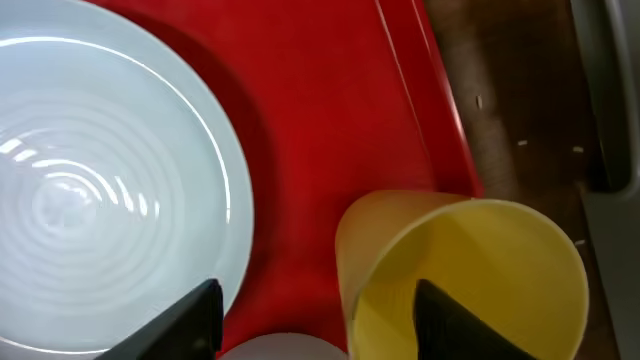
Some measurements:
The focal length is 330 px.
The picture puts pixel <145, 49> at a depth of 141 mm.
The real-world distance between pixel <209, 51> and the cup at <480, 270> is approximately 159 mm.
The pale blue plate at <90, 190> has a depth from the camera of 159 mm.
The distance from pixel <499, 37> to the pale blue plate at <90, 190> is 226 mm.
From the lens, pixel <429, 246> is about 169 mm away.
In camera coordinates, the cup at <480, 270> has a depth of 135 mm.
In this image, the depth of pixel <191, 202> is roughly 164 mm.
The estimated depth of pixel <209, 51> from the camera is 157 mm.
